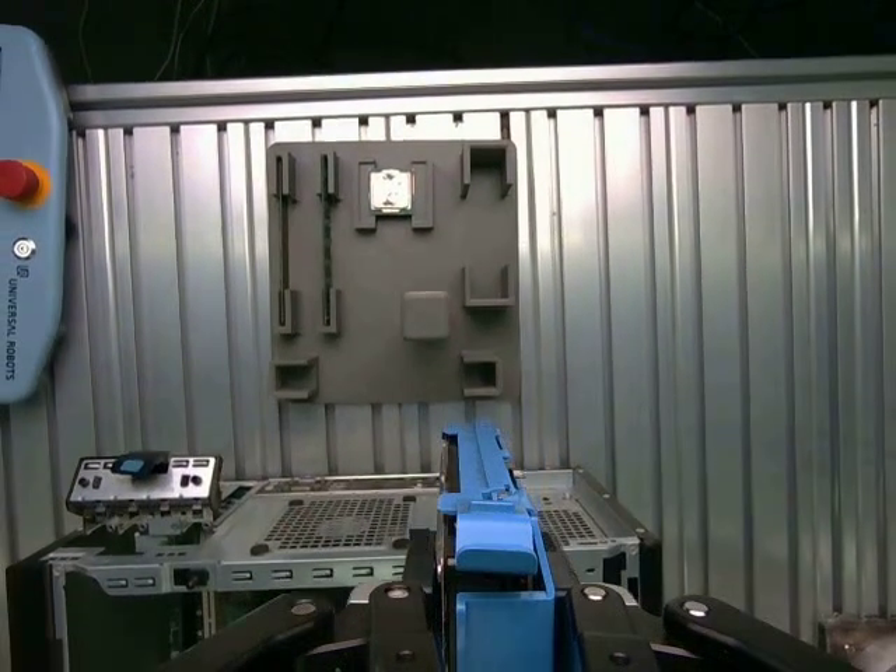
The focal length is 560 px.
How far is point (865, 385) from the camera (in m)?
0.474
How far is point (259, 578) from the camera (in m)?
0.299
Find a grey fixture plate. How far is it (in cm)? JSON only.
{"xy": [391, 266], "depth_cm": 45.7}
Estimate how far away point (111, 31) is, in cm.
128.5
